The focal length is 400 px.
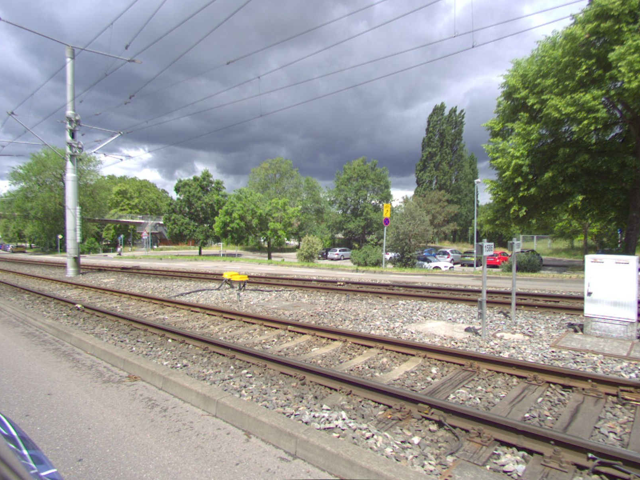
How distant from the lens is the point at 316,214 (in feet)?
218

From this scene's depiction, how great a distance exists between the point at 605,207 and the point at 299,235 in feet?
167

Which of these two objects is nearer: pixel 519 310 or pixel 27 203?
pixel 519 310

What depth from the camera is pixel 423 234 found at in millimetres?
27422

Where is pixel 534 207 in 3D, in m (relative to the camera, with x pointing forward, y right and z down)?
(16.06, 8.78, -1.30)

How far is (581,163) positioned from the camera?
43.2 feet

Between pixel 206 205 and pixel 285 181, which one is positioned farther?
pixel 285 181

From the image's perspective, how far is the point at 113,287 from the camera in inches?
548

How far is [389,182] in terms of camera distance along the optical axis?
5342 centimetres

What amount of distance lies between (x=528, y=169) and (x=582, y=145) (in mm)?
2016

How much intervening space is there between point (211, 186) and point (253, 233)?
19.2 m

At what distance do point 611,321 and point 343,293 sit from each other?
5.93 m

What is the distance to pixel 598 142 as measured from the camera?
563 inches

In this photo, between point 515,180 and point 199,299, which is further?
point 515,180

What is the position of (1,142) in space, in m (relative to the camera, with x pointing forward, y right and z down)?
(17.70, -13.76, -4.12)

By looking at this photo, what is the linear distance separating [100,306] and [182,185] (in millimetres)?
47264

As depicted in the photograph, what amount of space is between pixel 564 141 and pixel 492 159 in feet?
8.37

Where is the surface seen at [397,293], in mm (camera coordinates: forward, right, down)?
(9545, 1882, 1239)

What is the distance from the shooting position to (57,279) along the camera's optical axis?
18.5 meters

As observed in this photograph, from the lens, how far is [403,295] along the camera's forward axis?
30.8ft

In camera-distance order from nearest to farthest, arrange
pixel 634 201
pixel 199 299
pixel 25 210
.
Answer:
pixel 199 299 → pixel 634 201 → pixel 25 210

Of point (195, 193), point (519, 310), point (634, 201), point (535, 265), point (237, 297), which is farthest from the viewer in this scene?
point (195, 193)

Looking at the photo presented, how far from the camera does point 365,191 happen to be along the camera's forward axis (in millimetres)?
52039
